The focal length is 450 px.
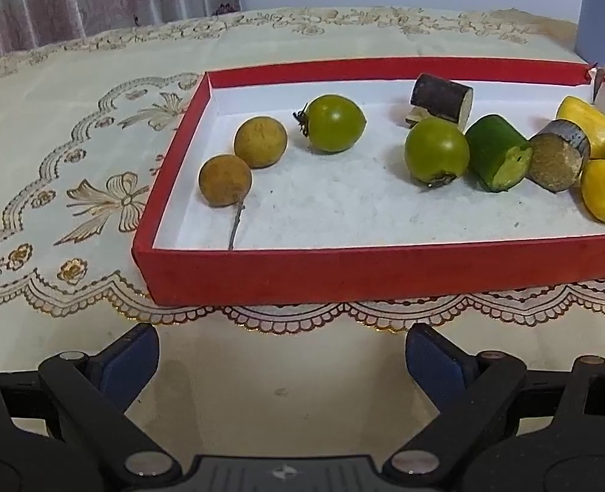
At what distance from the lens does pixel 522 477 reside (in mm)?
55

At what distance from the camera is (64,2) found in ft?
2.518

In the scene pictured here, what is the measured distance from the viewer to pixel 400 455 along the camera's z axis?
0.062 m

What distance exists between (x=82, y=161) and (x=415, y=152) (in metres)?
0.222

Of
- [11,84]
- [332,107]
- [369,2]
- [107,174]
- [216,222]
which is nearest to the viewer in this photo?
[216,222]

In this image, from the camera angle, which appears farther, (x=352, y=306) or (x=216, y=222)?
(x=216, y=222)

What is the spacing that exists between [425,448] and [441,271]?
0.114 meters

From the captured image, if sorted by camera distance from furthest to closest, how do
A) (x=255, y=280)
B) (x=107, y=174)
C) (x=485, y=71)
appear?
(x=485, y=71)
(x=107, y=174)
(x=255, y=280)

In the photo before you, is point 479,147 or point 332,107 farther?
point 332,107

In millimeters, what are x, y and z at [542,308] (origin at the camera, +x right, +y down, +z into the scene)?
(104, 28, 176)

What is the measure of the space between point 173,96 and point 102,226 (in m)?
0.171

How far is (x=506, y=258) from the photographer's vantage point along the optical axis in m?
0.165

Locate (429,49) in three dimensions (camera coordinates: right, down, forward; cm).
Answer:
(12.8, -19.3, 40.8)

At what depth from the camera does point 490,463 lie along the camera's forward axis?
0.059m

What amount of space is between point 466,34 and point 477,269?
0.394 m

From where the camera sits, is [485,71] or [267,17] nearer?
[485,71]

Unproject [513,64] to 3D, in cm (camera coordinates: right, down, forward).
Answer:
(16.1, -13.4, 29.8)

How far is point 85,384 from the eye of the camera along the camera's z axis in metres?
0.080

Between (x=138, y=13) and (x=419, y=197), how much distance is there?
3.476 ft

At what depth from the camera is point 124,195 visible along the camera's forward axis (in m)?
0.253

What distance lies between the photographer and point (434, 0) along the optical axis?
3.423 feet

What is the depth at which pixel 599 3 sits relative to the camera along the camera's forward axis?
359mm

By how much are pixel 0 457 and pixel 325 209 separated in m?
0.192
